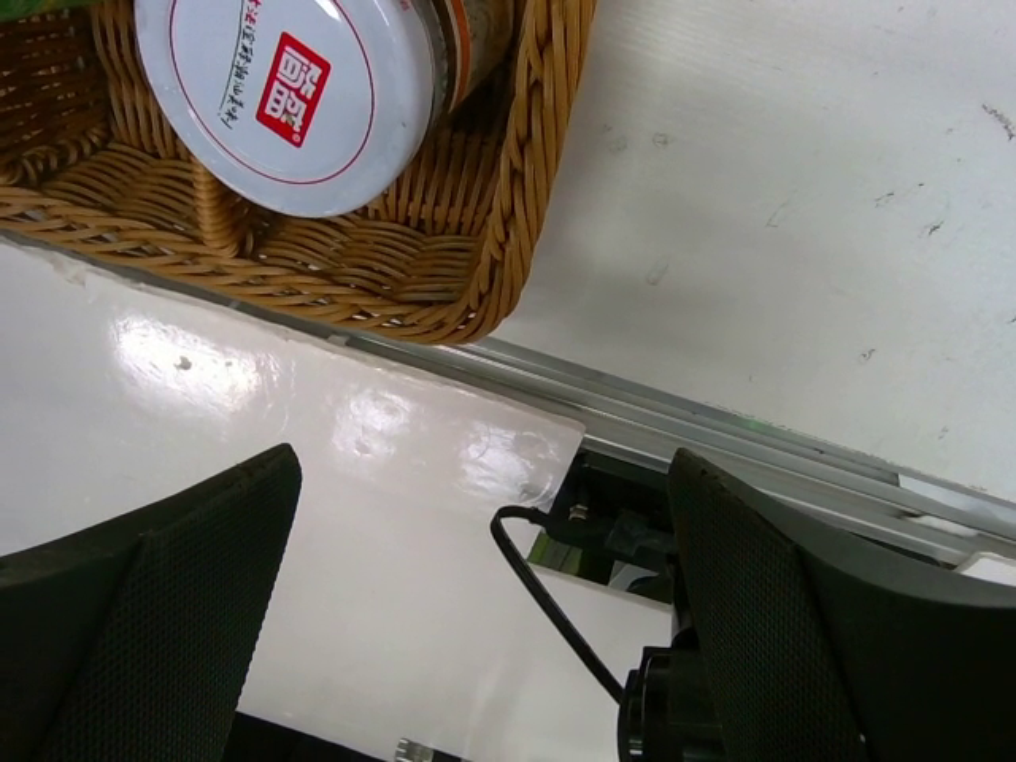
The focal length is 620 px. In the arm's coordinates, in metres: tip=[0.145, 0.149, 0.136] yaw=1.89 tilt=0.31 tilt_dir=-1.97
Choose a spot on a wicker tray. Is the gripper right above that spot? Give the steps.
Wicker tray: at (424, 265)
Going straight down, the gripper lands at: (569, 232)
Gap right in the picture ≈ -0.049 m
Gap up in the picture ≈ -0.004 m
Picture right, in the arm's axes = (cos(yaw), sin(yaw)) = (cos(1.89), sin(1.89)) = (-0.314, 0.949)
Picture up, in the arm's axes = (-sin(yaw), cos(yaw)) = (-0.949, -0.314)
Move = gap right × picture right + gap up × picture up = -0.049 × (-0.314, 0.949) + (-0.004) × (-0.949, -0.314) = (0.019, -0.045) m
Goal = tip + move = (0.145, 0.149) + (0.019, -0.045) = (0.164, 0.104) m
Length of the move = √(0.019² + (-0.045)²) = 0.049 m
Lined up (within 0.02 m)? 0.049 ≥ 0.02, so no
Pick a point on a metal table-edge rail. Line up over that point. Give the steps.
Metal table-edge rail: at (637, 424)
Going straight down, the gripper lands at: (569, 232)
Gap right in the picture ≈ 0.040 m
Gap up in the picture ≈ -0.096 m
Picture right, in the arm's axes = (cos(yaw), sin(yaw)) = (cos(1.89), sin(1.89)) = (-0.314, 0.949)
Picture up, in the arm's axes = (-sin(yaw), cos(yaw)) = (-0.949, -0.314)
Move = gap right × picture right + gap up × picture up = 0.040 × (-0.314, 0.949) + (-0.096) × (-0.949, -0.314) = (0.079, 0.068) m
Goal = tip + move = (0.145, 0.149) + (0.079, 0.068) = (0.224, 0.217) m
Length of the move = √(0.079² + 0.068²) = 0.104 m
Lined up already (within 0.02 m)? 0.104 ≥ 0.02, so no
